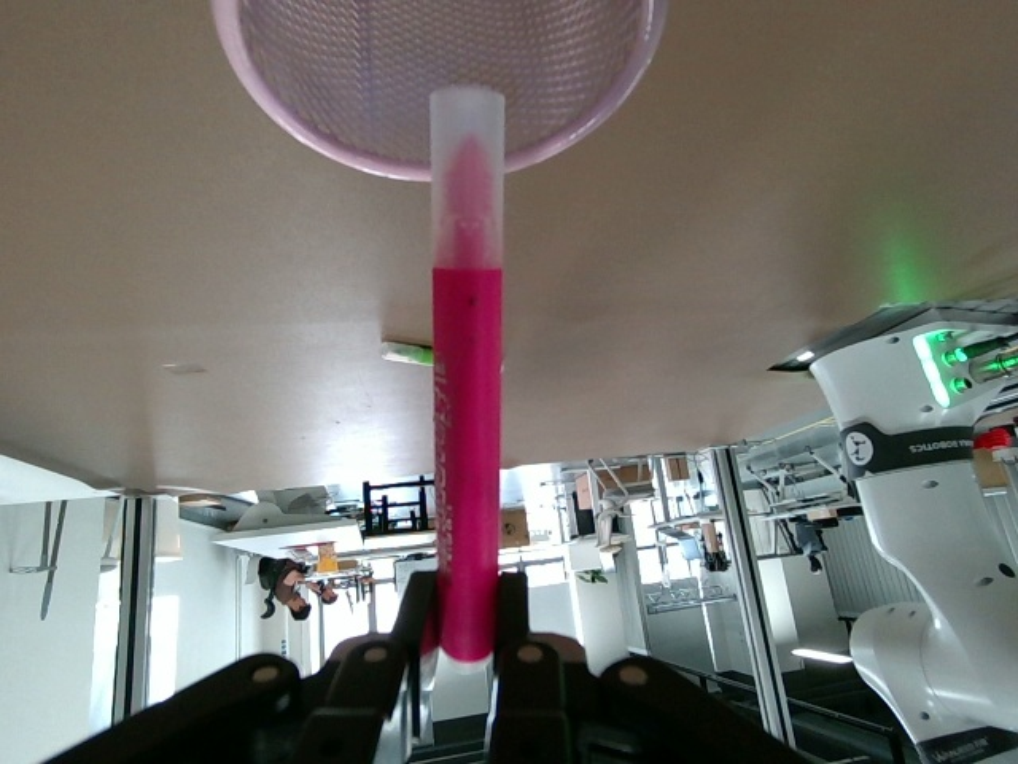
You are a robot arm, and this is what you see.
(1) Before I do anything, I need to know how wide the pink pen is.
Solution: 0.013 m
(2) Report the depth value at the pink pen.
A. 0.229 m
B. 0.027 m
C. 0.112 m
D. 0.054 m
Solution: C.
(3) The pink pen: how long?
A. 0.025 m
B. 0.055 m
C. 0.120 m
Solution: C.
